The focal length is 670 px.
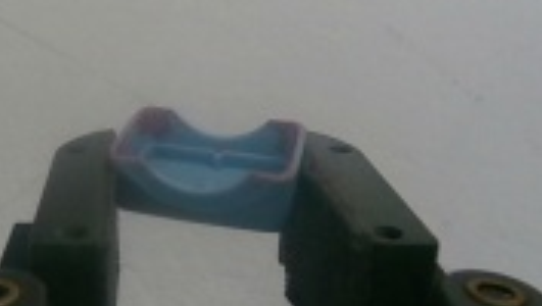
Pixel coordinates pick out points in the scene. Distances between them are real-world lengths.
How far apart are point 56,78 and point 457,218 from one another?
12.0 centimetres

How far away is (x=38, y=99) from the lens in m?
0.188

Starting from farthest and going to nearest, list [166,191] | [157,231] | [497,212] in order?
[497,212]
[157,231]
[166,191]

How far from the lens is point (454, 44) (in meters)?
0.245

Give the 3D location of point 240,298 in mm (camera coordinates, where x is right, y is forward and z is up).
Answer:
(-8, 156, -34)

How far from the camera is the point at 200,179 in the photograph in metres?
0.078

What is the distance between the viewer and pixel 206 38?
0.222 m

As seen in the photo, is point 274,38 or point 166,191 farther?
point 274,38

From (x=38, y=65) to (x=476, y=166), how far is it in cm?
13.2

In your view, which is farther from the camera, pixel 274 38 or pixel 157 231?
pixel 274 38

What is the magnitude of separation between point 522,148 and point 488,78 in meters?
0.032

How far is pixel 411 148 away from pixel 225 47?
0.218ft

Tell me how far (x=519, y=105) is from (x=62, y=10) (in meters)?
0.151

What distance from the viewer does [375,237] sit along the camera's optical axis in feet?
0.242

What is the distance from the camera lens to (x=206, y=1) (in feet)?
0.778

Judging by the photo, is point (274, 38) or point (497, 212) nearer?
point (497, 212)

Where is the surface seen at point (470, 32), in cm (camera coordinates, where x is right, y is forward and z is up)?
(6.8, 25.2, 4.3)

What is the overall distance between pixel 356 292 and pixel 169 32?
0.532 ft

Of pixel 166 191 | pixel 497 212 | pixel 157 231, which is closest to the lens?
pixel 166 191

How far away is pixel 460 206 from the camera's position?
0.627 feet

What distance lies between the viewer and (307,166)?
88 millimetres

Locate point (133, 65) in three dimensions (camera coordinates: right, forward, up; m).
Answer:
(-0.043, 0.206, 0.027)

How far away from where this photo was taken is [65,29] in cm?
21.2
